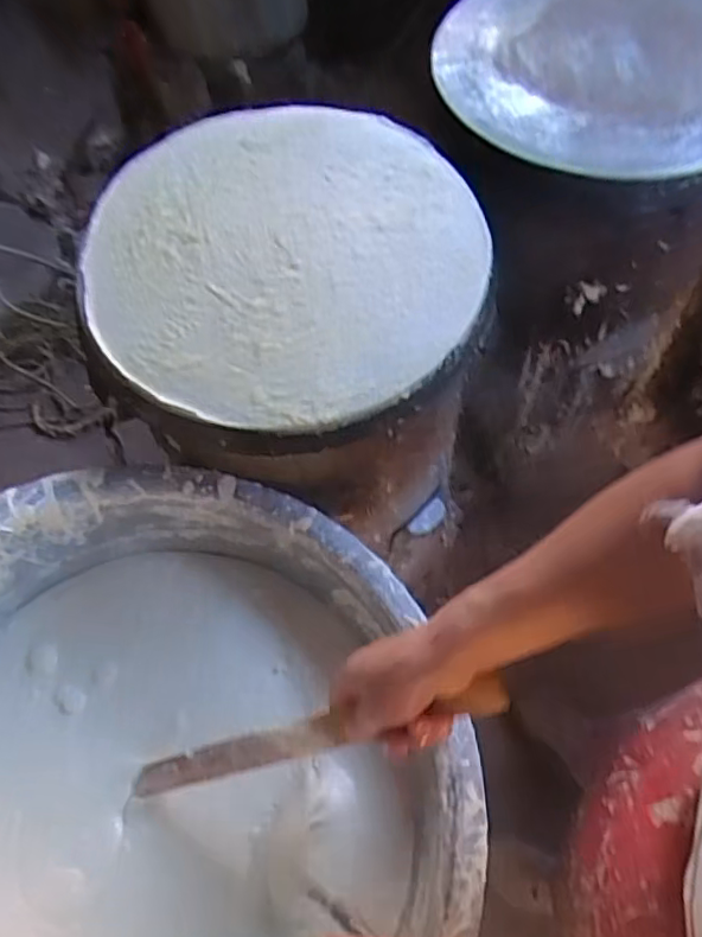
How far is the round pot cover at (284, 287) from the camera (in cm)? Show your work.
Edges: (78, 269), (493, 269)
Real size: about 36.7 cm
Size in the image = 493 - 78 = 415 px
Focal length: about 690 px
Distance = focal length * real size / size in the image = 690 * 36.7 / 415 = 61.0 cm
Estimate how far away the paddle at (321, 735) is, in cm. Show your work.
Edges: (135, 778), (504, 690)
Real size: about 28.9 cm
Size in the image = sqrt((504 - 135)^2 + (778 - 690)^2) = 379 px
Distance = focal length * real size / size in the image = 690 * 28.9 / 379 = 52.6 cm
